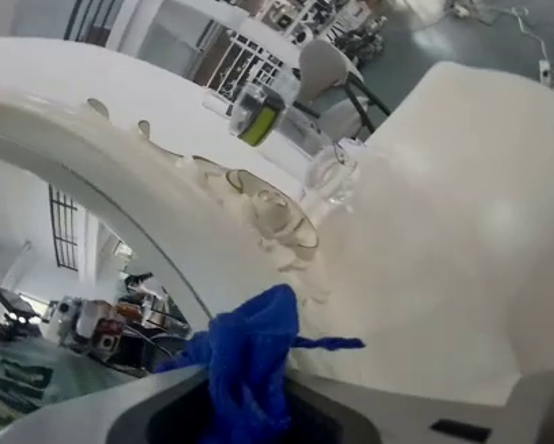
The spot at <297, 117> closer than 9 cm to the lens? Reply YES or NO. NO
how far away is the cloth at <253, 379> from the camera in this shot ~7.1 cm
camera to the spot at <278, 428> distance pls ~5.7 cm
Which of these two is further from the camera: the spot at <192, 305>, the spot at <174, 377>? the spot at <192, 305>
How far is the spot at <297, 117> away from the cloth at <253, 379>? ~23.8 cm
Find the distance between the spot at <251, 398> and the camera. ~6.3 cm
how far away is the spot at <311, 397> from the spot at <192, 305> ~10.3 cm
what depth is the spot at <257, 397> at ~6.6 cm
